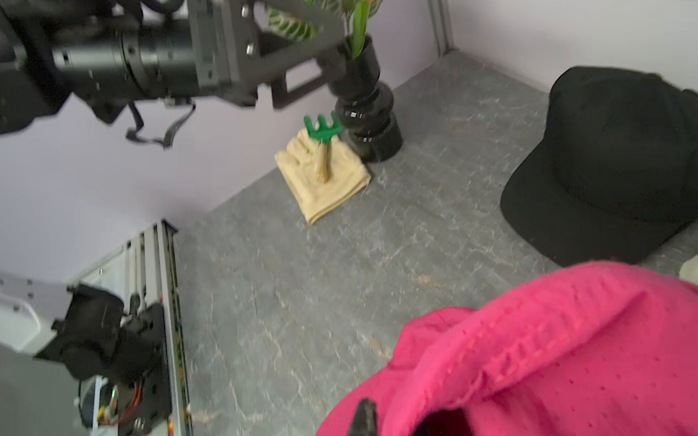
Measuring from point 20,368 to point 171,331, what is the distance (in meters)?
0.31

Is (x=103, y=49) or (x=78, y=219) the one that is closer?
(x=103, y=49)

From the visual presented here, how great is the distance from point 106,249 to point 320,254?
1.675ft

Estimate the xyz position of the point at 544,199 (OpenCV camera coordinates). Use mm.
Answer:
(245, -21, 419)

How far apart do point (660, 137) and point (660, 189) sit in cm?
5.2

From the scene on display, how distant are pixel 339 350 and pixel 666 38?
1.750 feet

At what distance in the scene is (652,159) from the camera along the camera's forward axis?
1.030 feet

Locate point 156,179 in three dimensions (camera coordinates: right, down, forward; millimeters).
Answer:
(-379, -71, 745)

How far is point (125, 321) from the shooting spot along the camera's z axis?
621mm

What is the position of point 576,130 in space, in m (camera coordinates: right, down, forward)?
(0.252, -0.089, 0.366)

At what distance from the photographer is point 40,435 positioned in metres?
0.55

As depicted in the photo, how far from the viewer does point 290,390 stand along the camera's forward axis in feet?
1.45

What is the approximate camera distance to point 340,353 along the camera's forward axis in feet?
1.46

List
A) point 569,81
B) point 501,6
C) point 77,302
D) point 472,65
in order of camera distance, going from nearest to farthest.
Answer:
point 569,81, point 77,302, point 501,6, point 472,65

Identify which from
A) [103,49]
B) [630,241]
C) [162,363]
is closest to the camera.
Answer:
[103,49]

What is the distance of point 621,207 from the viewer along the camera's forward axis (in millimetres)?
357

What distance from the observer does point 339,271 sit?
0.52m

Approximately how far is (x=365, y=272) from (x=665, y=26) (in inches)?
18.37

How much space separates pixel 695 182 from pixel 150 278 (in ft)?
2.65

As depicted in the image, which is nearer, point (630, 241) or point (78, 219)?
point (630, 241)

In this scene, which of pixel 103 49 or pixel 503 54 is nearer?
pixel 103 49

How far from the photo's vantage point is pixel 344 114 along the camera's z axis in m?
0.58

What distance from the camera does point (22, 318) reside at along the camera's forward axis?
411 millimetres
